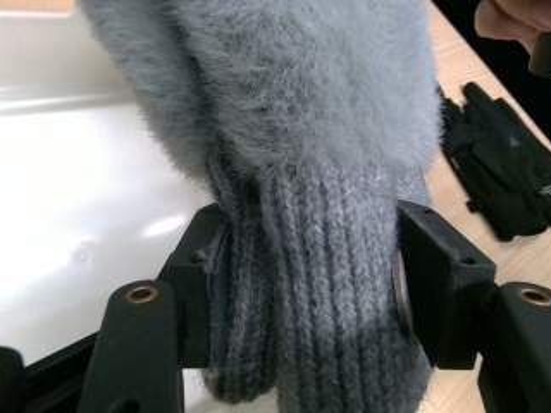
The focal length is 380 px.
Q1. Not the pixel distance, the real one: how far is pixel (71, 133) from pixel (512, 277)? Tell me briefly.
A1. Straight line: 41.0 centimeters.

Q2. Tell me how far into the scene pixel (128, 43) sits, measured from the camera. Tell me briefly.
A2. Close to 8.2 centimeters.

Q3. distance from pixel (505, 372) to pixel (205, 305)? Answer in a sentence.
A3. The distance is about 5.5 centimeters.

